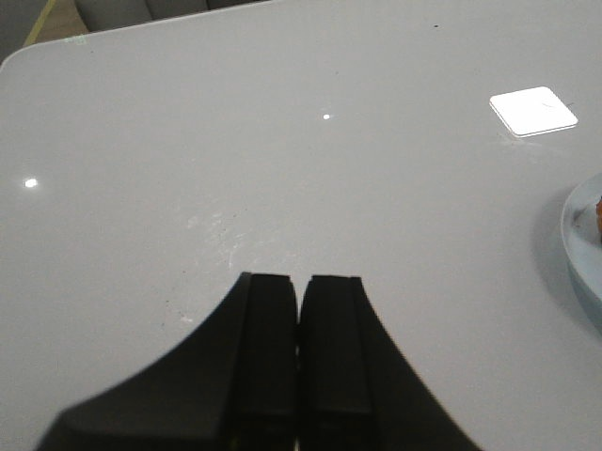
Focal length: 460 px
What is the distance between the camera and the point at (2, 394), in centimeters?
About 33.5 centimeters.
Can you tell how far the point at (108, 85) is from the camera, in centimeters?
I'd estimate 62.1 centimeters.
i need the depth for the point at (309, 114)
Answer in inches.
That's 20.7 inches.
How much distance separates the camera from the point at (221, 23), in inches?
Approximately 28.0 inches.
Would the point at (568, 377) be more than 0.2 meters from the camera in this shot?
yes
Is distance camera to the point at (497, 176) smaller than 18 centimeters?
no
